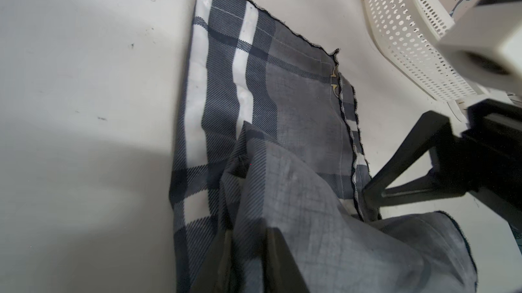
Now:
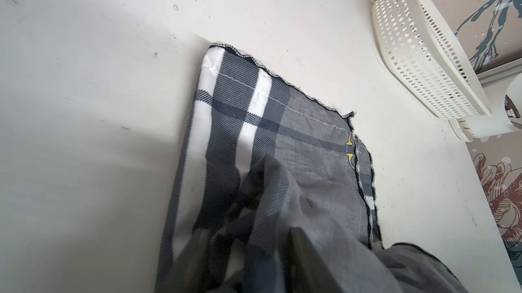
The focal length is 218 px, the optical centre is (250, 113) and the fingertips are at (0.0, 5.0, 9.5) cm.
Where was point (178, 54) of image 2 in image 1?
[157, 44]
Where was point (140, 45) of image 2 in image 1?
[117, 37]
